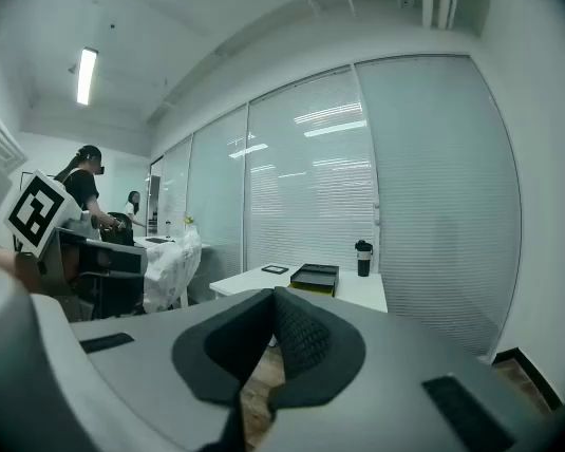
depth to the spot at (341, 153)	1.00 meters
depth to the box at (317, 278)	0.74 meters
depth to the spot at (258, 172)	1.34 meters
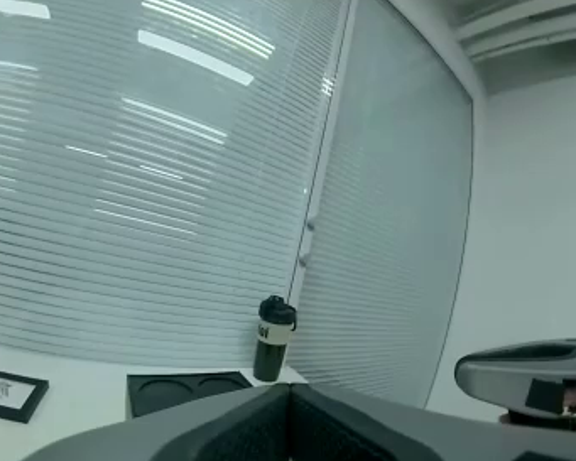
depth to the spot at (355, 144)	0.83 meters
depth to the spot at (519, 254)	1.06 meters
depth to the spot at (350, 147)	0.82 meters
